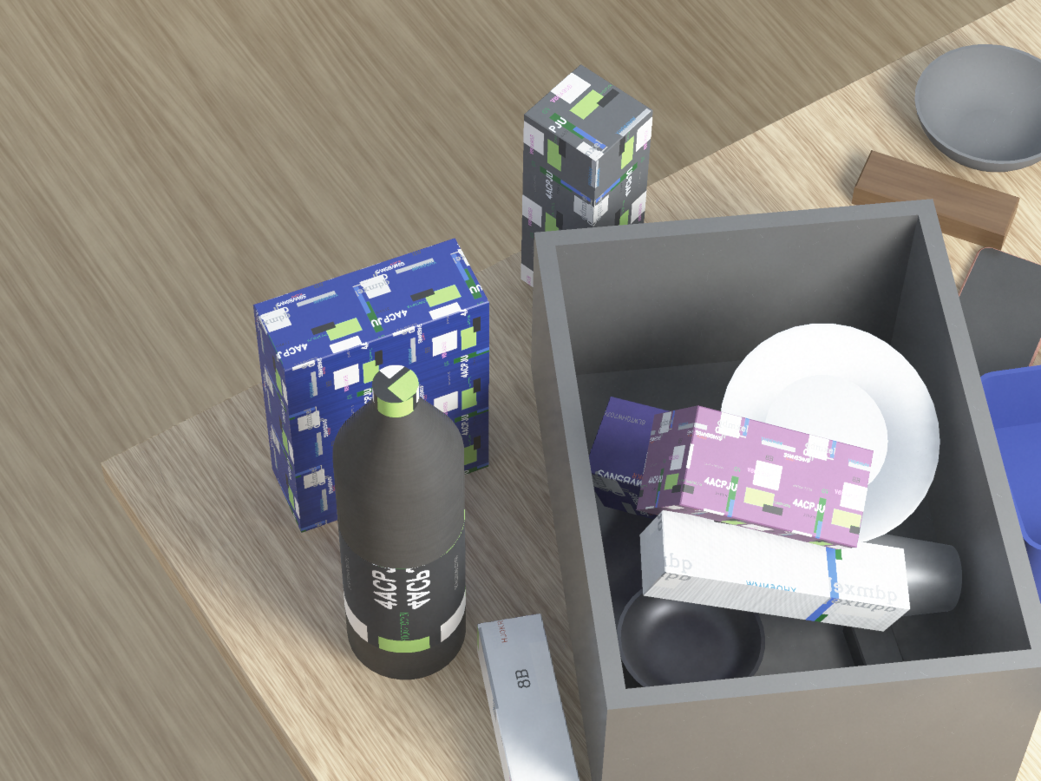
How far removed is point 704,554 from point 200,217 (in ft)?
5.35

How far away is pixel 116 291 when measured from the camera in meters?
3.23

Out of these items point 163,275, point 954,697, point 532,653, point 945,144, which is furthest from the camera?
point 163,275

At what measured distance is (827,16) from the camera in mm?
3506

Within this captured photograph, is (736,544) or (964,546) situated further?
(964,546)

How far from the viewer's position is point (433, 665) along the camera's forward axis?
6.319 ft

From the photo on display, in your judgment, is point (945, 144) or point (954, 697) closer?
point (954, 697)

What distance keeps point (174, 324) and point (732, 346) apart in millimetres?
1263

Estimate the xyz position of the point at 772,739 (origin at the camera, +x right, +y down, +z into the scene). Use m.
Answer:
(0.170, 0.236, 1.792)

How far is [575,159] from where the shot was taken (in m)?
1.97

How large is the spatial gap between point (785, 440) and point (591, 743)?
0.858 feet

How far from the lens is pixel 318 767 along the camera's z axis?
189.2 centimetres

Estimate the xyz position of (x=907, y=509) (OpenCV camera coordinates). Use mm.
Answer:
(277, 85, 1892)

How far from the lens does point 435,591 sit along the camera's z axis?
6.051 ft

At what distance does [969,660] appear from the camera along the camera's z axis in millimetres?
1754

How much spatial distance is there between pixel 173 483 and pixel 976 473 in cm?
60.9

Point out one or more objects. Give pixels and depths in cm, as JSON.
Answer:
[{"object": "bowl", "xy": [983, 107], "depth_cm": 225.4}, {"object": "box", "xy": [355, 341], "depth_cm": 184.8}]

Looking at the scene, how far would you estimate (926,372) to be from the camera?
198.9 centimetres
